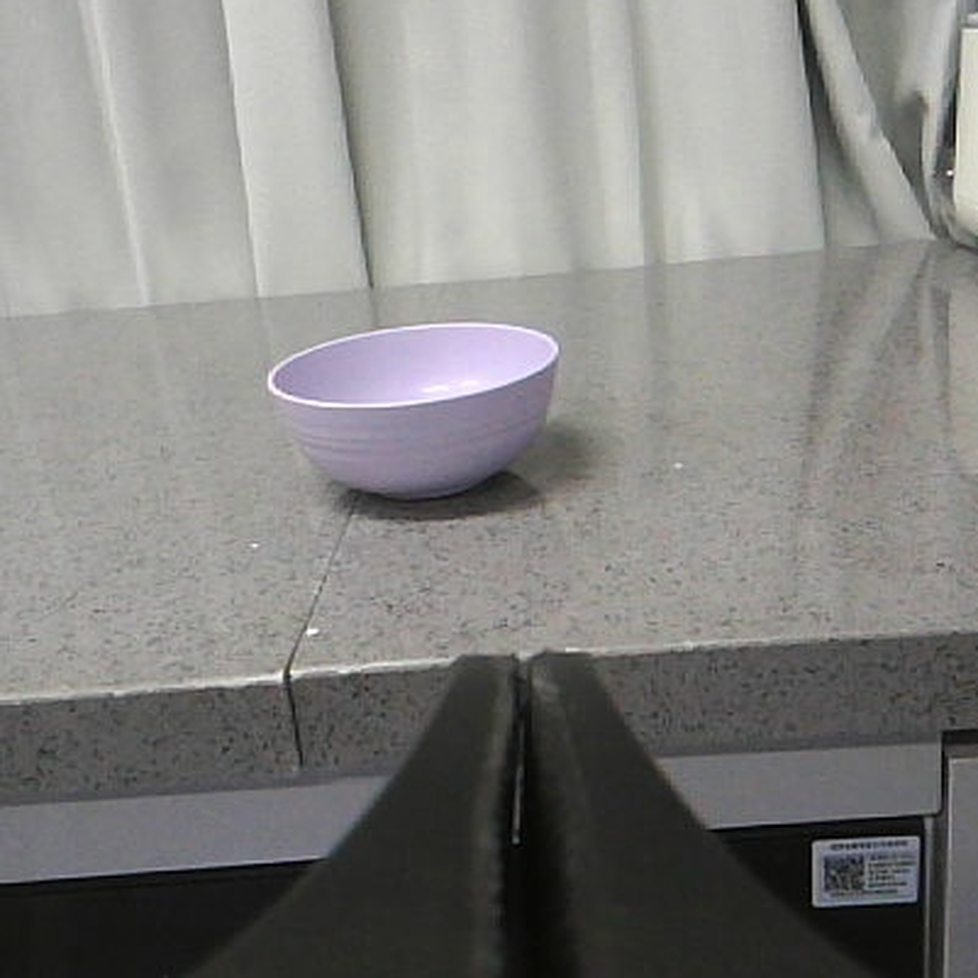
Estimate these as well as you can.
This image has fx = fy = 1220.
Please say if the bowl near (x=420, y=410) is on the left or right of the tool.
left

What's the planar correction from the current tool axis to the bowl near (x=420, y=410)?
1.5 in left and 3.7 in down.

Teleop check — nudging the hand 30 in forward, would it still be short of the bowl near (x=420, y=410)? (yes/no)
No.

